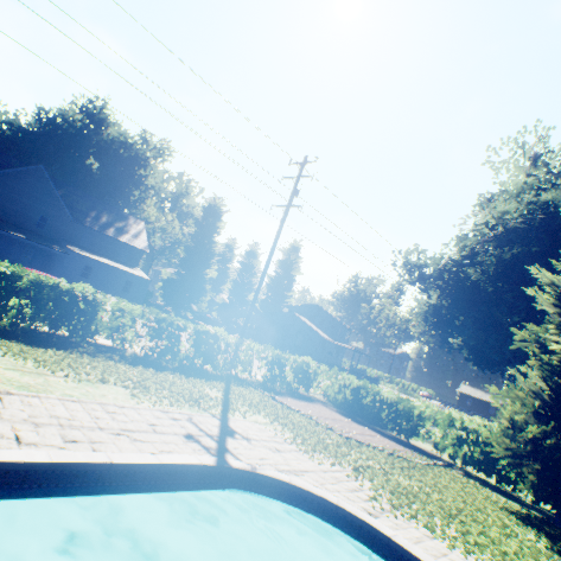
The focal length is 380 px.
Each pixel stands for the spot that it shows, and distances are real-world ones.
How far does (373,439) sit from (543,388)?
240 inches

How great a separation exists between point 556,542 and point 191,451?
380 inches

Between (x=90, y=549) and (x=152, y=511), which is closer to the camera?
(x=90, y=549)

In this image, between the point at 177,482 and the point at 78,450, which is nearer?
the point at 78,450

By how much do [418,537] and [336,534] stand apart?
4.77 ft

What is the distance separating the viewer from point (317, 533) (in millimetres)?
7155

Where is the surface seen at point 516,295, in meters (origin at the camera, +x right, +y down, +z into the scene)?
(16.21, 1.01, 27.09)

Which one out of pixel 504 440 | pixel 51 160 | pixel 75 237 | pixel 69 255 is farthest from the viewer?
pixel 51 160

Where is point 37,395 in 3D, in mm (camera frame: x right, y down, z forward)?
(-4496, 2111, 6868)

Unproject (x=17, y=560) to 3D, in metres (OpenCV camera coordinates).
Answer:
(-3.35, 3.54, 4.79)

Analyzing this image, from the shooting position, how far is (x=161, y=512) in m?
6.22

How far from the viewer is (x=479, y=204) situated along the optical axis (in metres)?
35.0

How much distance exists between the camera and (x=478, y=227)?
2764 cm

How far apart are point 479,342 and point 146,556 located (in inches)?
1135

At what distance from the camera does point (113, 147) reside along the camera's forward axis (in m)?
57.1

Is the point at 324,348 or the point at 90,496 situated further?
the point at 324,348

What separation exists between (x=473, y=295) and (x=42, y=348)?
27.7 m

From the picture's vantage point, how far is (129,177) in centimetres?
5704

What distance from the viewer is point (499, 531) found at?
904 cm

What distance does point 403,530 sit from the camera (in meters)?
7.16

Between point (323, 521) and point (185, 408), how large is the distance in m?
4.21

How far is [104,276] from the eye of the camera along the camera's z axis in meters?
42.7

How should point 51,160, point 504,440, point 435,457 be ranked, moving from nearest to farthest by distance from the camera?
point 504,440, point 435,457, point 51,160
